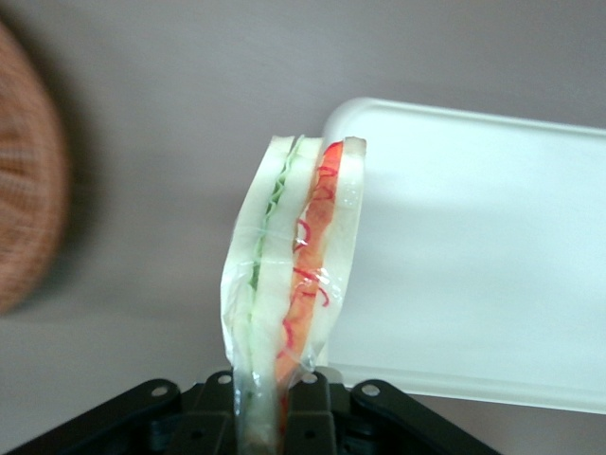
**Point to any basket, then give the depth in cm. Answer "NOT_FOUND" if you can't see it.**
[28, 227], 28.4 centimeters

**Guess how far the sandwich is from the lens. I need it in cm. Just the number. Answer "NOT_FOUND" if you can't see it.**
13.1

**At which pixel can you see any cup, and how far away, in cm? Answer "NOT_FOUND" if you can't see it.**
NOT_FOUND

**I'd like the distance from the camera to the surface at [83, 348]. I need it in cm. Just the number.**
36.1

